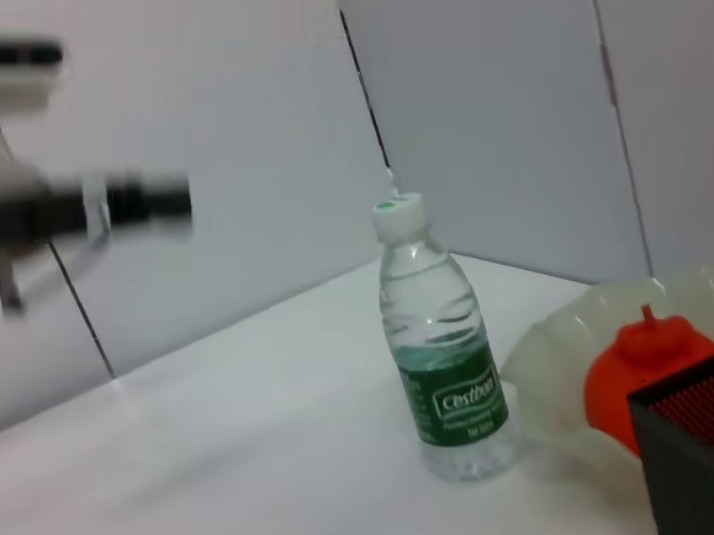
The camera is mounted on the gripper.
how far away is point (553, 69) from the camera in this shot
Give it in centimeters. 61.4 cm
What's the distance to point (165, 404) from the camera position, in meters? 0.739 m
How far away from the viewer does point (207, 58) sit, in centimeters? 84.5 cm
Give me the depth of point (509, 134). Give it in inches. 27.6 in
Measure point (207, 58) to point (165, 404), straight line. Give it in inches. 15.2 in
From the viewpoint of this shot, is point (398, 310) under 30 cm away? no
